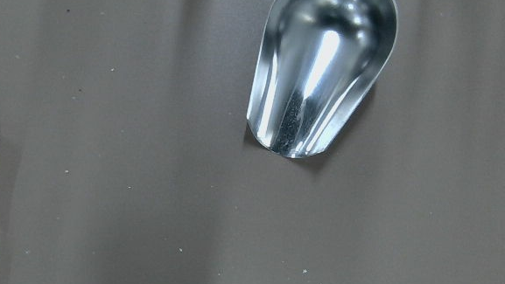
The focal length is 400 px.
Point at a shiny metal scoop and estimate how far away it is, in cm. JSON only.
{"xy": [322, 61], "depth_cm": 31.6}
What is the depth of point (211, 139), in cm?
34.1
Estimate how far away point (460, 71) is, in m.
0.335
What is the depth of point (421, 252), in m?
0.325
